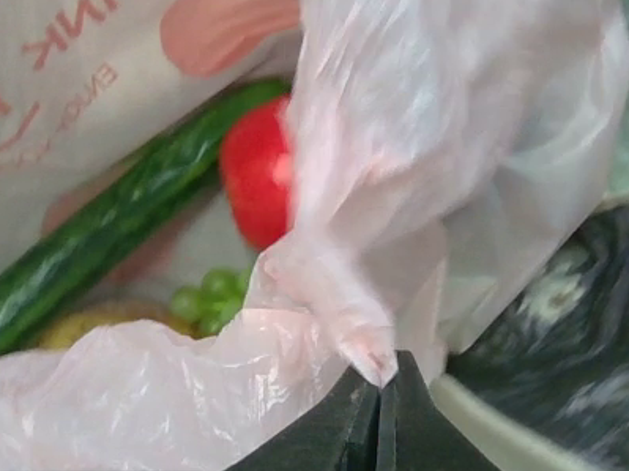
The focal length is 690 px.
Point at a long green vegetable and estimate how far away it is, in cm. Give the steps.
Position in the image: (100, 235)
Endpoints: (86, 204), (130, 252)
Size in pixels = √((130 − 86)² + (252 − 204)²) = 65 px
True size ≈ 2.8 cm
Depth = focal length × true size ÷ size in pixels = 690 × 2.8 ÷ 65 = 29.7 cm
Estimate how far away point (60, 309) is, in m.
0.306
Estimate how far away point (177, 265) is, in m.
0.351
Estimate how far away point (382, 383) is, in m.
0.121
